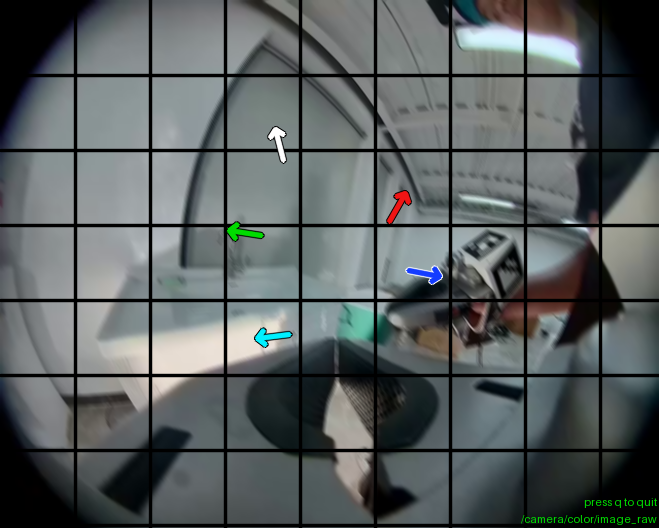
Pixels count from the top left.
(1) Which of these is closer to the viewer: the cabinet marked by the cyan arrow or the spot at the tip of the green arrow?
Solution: the cabinet marked by the cyan arrow
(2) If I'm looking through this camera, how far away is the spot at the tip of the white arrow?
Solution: 35.1 inches
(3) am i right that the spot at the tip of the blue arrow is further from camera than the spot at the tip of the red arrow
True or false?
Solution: false
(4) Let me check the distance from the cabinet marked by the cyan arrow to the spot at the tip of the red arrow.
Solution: 154.0 inches
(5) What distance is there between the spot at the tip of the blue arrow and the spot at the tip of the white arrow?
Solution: 52.9 inches
